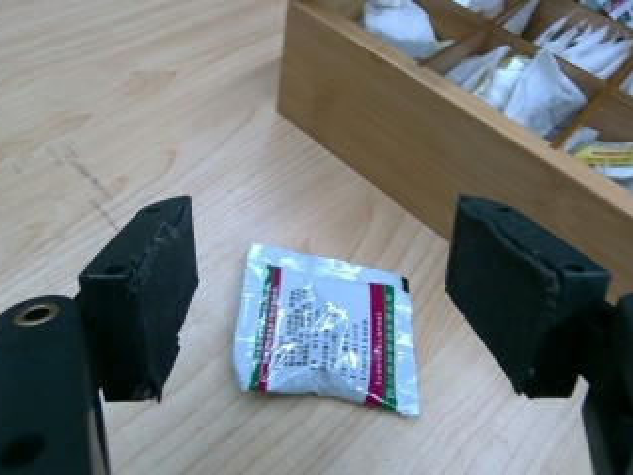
Query: For a two-finger grasp, how wide is the sachet in cm? Just the number.
Result: 8
Query: Please compute the straight-line distance between the tabletop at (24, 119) and the sachet at (329, 329). I need it in cm. Just the number.
Result: 22
Query: From the camera, how far is the tabletop in cm? Just the number.
Result: 26
Query: depth of the sachet
I need it in cm. Just the number.
Result: 19
